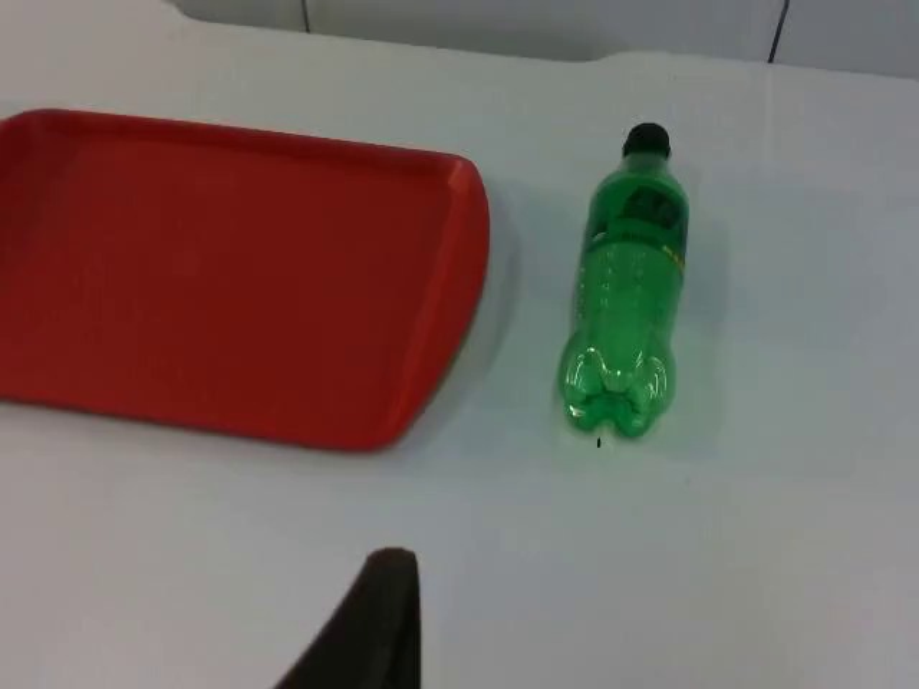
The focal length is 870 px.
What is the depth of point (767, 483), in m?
0.454
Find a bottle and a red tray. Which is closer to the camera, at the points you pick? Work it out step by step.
Bottle: pixel (618, 372), depth ~ 44.1 cm
Red tray: pixel (216, 279), depth ~ 55.2 cm
Compare the depths: 44.1 < 55.2
Closer to the camera: bottle
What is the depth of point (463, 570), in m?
0.422
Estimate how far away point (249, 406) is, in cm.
48.7
